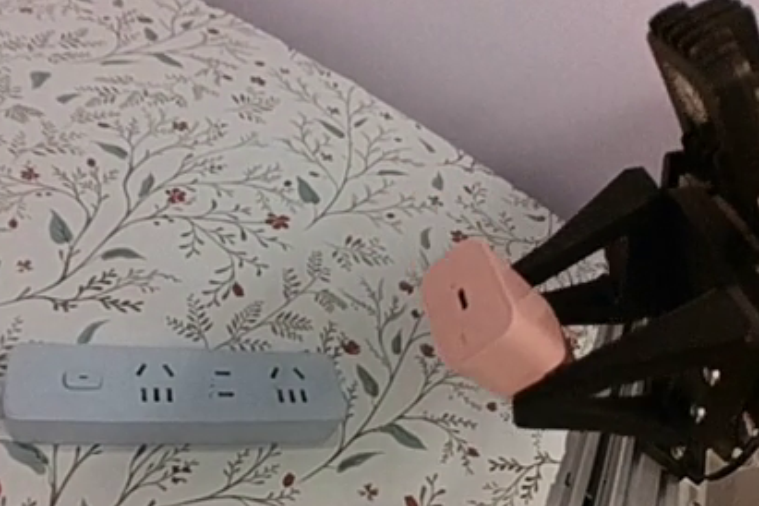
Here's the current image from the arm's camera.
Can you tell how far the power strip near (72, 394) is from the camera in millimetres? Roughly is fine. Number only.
268
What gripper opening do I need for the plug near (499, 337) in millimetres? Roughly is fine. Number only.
48
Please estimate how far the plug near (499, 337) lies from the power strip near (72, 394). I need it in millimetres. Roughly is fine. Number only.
201
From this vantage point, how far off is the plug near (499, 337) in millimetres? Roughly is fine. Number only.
174
